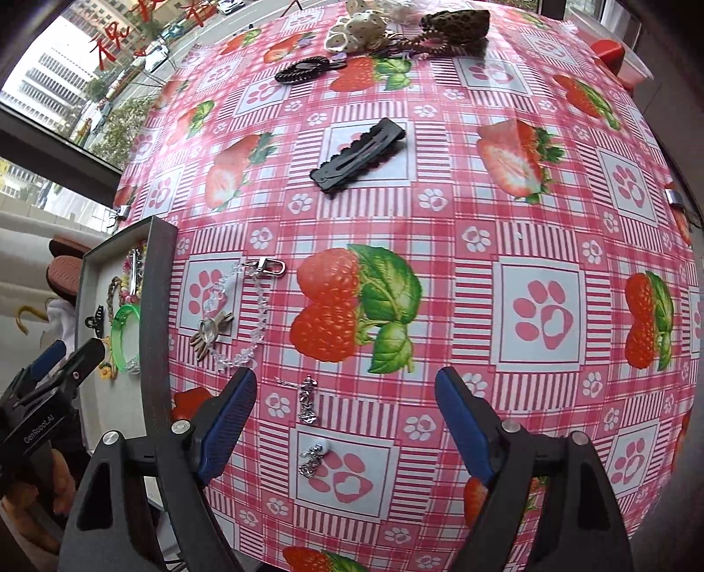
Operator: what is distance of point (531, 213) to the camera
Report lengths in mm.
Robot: 151 millimeters
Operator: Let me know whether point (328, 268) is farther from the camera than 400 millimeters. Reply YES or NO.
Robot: NO
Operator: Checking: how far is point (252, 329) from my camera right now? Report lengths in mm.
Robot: 195 millimeters
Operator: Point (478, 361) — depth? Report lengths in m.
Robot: 0.150 meters
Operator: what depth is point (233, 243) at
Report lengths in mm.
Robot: 210 millimeters
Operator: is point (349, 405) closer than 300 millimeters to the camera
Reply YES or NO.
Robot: YES
